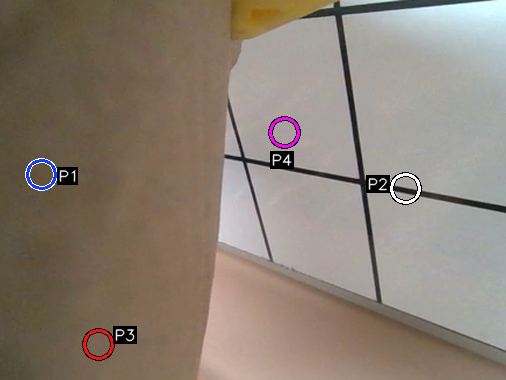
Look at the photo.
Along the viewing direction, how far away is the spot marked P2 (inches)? 10.3 inches
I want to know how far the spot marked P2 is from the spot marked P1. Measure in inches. 9.5 inches
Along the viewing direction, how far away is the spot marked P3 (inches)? 2.1 inches
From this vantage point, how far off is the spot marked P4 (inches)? 11.8 inches
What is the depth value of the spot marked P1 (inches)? 1.7 inches
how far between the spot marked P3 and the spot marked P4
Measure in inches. 10.1 inches
